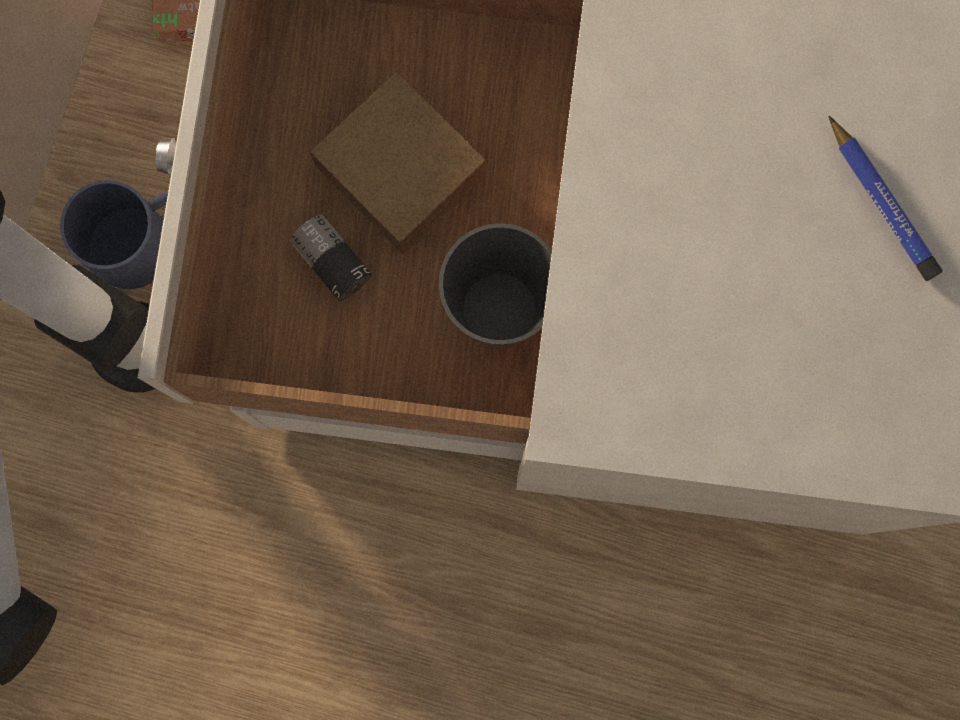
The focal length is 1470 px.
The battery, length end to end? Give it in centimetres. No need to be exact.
Tip to tip, the battery measures about 7 centimeters.
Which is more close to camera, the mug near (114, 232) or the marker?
From the camera's viewpoint, the closer of the mug near (114, 232) and the marker is the marker.
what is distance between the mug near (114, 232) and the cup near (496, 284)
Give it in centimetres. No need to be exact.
The segment joining the mug near (114, 232) and the cup near (496, 284) has a length of 40 centimeters.
